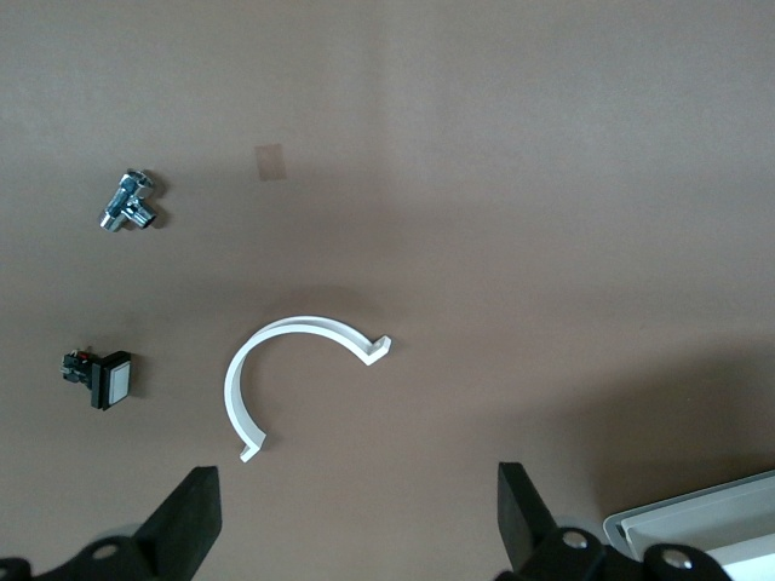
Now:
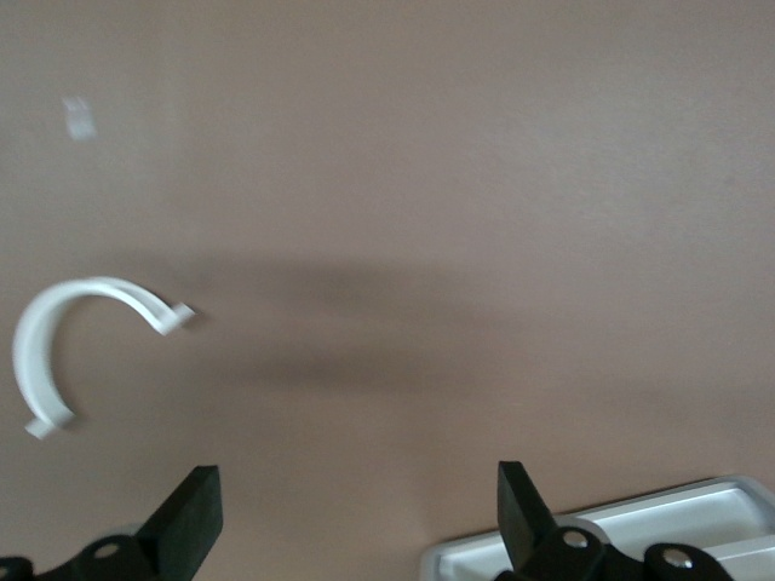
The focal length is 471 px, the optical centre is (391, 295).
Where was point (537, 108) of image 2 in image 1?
[738, 136]
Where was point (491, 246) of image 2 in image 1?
[680, 265]
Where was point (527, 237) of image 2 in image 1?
[714, 256]
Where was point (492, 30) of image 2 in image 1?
[703, 61]
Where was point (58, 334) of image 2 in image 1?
[251, 367]
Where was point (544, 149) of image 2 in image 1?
[740, 175]
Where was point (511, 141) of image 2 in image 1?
[710, 168]
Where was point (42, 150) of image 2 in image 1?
[231, 194]
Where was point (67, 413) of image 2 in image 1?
[263, 435]
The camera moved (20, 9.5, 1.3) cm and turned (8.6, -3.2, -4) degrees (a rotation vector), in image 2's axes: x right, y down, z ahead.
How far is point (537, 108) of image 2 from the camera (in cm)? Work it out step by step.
Match in image 1: (738, 136)
Lens distortion: small
With the camera's turn undone = (738, 136) rotated by (-8.6, 3.2, 4) degrees = (775, 232)
Disparity in x = 775 - 537 = 238 px
Pixels from centre = 775 - 391 = 384 px
Depth = (focal length * move right - pixels from centre * move ahead) / disparity = (471 * 20 - 384 * 1.3) / 238 = (9420 - 499.2) / 238 = 8920.8 / 238 = 37.5 cm
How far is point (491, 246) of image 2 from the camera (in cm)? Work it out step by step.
Match in image 1: (680, 265)
Lens distortion: small
With the camera's turn undone = (680, 265) rotated by (-8.6, 3.2, 4) degrees = (718, 358)
Disparity in x = 718 - 491 = 227 px
Pixels from centre = 718 - 391 = 327 px
Depth = (focal length * move right - pixels from centre * move ahead) / disparity = (471 * 20 - 327 * 1.3) / 227 = (9420 - 425.1) / 227 = 8994.9 / 227 = 39.6 cm
